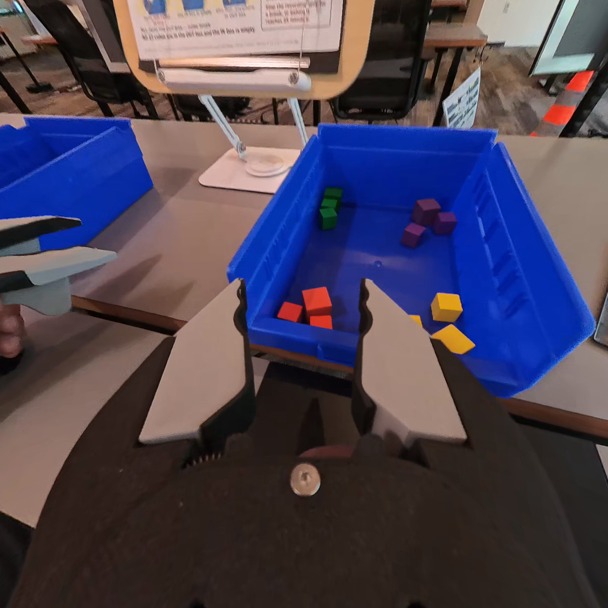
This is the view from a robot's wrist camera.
<question>Depth to the orange cone located at column 566, row 105, please. (Unit: mm)</question>
<answer>1209 mm.</answer>
<question>Say the depth of the point at column 576, row 436. (Unit: mm)</question>
<answer>206 mm.</answer>
<question>Going by depth from the camera, is the blue box located at column 513, row 263 the nearer one relative to the point at column 355, row 395? Answer yes or no.</question>
<answer>No.</answer>
<question>I need to know which is nearer the camera, the instruction sheet located at column 237, row 42 or the point at column 520, row 551.</question>
<answer>The point at column 520, row 551.</answer>
